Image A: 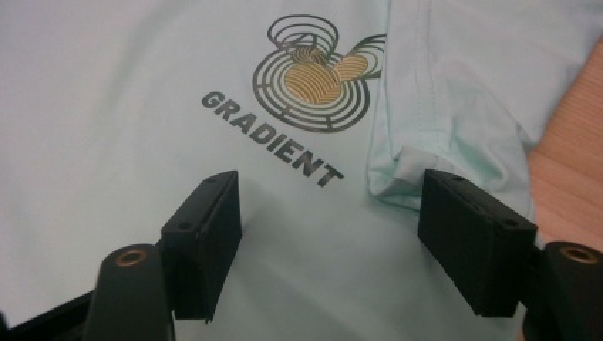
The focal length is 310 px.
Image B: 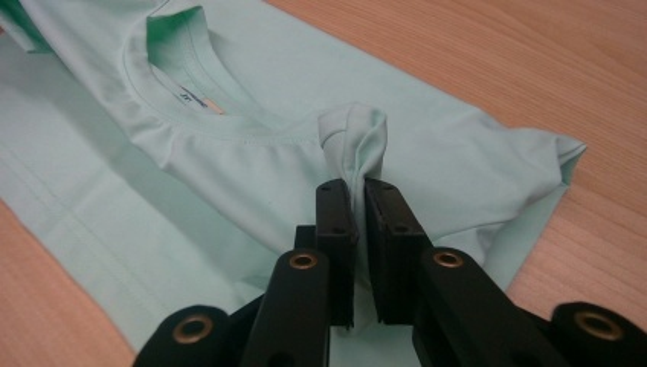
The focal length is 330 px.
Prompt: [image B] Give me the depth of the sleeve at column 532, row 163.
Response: approx. 0.157 m

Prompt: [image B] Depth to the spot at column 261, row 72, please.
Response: approx. 0.202 m

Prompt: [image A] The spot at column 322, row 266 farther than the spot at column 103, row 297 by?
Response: approx. 0.051 m

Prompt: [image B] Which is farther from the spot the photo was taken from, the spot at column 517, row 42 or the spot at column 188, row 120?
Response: the spot at column 517, row 42

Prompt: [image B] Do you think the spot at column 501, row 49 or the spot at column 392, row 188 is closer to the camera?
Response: the spot at column 392, row 188

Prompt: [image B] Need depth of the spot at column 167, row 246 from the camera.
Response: approx. 0.154 m

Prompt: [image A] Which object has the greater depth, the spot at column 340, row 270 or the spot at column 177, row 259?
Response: the spot at column 340, row 270

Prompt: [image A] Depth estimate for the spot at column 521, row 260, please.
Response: approx. 0.067 m

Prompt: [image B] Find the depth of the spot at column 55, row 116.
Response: approx. 0.192 m

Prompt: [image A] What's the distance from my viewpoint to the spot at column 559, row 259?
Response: approx. 0.061 m

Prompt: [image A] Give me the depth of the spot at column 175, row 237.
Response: approx. 0.064 m

